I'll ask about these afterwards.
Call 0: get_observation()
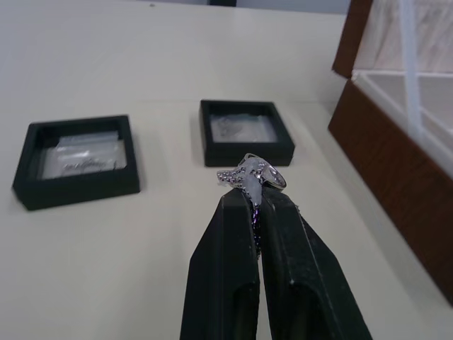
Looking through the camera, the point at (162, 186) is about 201 millimeters away.
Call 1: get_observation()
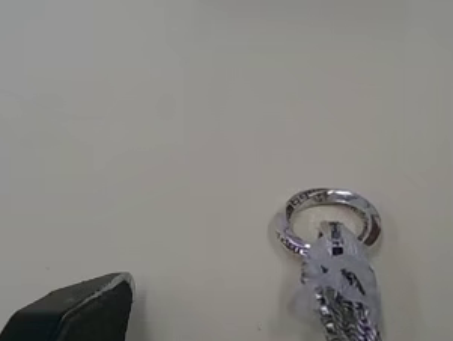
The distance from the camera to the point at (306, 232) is 116 millimeters.
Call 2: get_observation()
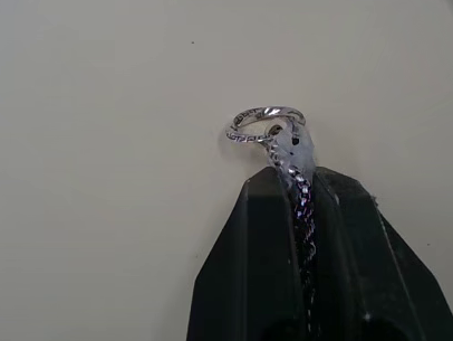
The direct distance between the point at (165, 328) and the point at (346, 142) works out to 63 millimeters.
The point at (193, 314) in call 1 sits 107 millimeters from the camera.
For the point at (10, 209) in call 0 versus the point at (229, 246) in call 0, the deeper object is the point at (10, 209) in call 0.
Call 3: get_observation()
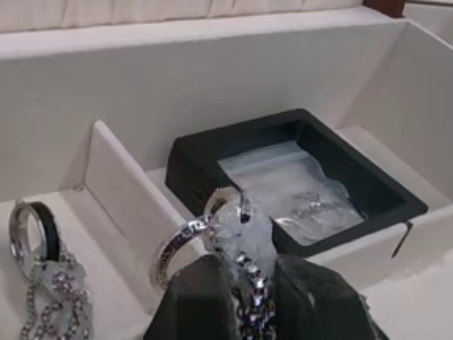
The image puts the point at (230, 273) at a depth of 92 millimeters.
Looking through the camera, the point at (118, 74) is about 200 millimeters away.
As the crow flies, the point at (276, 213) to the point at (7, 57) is 106 millimeters.
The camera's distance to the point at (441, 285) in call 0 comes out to 154 millimeters.
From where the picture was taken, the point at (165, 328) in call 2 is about 92 millimeters away.
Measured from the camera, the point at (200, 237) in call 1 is 119 millimeters away.
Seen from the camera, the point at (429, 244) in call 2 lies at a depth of 98 millimeters.
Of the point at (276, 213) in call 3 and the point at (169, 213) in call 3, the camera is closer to the point at (169, 213) in call 3.
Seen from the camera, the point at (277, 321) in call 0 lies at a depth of 66 millimeters.
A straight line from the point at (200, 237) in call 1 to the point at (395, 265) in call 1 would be 38 millimeters long.
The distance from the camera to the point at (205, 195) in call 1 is 128 millimeters.
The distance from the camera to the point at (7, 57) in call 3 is 176 millimeters.
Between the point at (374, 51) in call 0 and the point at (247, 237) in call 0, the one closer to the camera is the point at (247, 237) in call 0.
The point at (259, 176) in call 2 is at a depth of 87 millimeters.
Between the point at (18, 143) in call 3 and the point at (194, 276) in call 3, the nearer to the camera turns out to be the point at (194, 276) in call 3.
